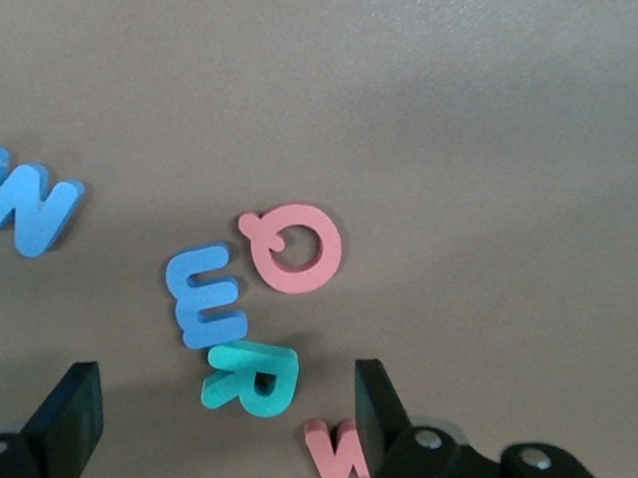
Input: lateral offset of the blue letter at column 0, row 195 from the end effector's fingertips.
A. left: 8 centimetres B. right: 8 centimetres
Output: A
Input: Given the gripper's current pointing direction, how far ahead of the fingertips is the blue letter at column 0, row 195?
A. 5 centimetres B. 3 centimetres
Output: B
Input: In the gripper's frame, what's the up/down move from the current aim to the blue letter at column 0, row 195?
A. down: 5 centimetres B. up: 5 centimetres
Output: B
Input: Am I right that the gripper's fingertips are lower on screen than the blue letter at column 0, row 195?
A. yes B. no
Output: A
